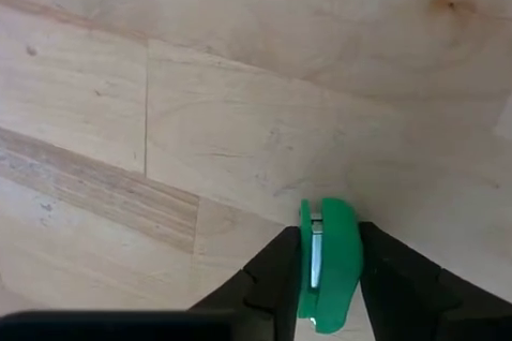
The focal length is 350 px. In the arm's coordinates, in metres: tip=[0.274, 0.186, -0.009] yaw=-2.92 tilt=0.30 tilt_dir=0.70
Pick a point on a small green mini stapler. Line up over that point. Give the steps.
Small green mini stapler: pixel (327, 265)
Where the gripper would land: (327, 238)
Offset right in the picture ≈ 0.003 m
Offset up in the picture ≈ 0.006 m (as if seen from straight overhead; perspective puts the point's pixel below the landing spot)
Picture right, in the arm's axes = (cos(yaw), sin(yaw)) = (cos(-2.92), sin(-2.92)) = (-0.976, -0.220)
Picture up, in the arm's axes = (-sin(yaw), cos(yaw)) = (0.220, -0.976)
Move = offset right × picture right + offset up × picture up = 0.003 × (-0.976, -0.220) + 0.006 × (0.220, -0.976) = (-0.002, -0.007) m
Target = tip + move = (0.274, 0.186) + (-0.002, -0.007) = (0.272, 0.179) m
Distance to move = √((-0.002)² + (-0.007)²) = 0.007 m
Lined up to begin with (within 0.02 m)? 0.007 < 0.02, so yes
